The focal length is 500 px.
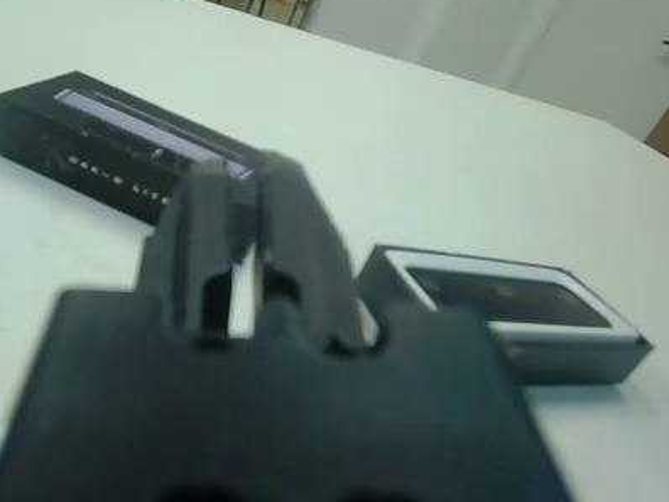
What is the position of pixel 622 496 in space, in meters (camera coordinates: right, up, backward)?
(0.087, -0.074, -0.177)

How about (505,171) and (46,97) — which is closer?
(46,97)

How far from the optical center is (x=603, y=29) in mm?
2741

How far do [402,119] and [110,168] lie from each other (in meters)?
0.335

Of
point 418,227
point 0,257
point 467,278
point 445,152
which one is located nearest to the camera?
point 0,257

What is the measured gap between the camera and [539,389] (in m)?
0.204

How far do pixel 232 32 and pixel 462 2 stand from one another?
8.885 ft

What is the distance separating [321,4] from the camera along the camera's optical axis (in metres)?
2.637

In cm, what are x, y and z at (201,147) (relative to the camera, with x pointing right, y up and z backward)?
(-5.2, 4.1, -19.0)

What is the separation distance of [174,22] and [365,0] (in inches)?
99.97

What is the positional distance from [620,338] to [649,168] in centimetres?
60.3

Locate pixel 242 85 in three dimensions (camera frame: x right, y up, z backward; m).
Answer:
(-0.068, 0.125, -0.364)

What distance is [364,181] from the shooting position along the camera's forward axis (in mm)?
304

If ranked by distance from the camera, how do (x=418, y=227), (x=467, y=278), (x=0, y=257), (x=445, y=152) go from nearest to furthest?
(x=0, y=257) → (x=467, y=278) → (x=418, y=227) → (x=445, y=152)

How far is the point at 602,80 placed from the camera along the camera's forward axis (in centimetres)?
273.2

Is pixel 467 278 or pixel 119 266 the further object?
pixel 467 278

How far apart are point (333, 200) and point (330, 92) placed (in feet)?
0.695

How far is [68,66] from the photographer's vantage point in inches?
10.53

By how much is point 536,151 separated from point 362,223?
36.2cm

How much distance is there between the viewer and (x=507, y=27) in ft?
9.725

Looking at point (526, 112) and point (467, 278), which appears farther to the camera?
point (526, 112)

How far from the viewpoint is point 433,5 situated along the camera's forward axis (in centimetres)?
279.3

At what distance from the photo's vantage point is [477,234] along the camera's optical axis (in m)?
0.307
